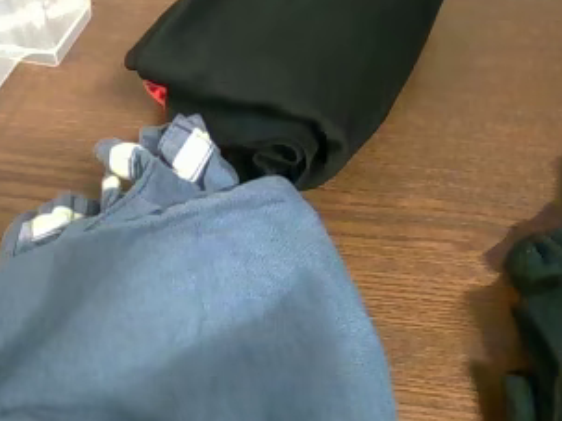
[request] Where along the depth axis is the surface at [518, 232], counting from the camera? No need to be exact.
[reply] About 28 cm from the camera.
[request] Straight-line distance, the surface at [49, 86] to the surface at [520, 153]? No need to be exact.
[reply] Best guess: 26 cm.
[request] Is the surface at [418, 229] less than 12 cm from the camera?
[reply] no
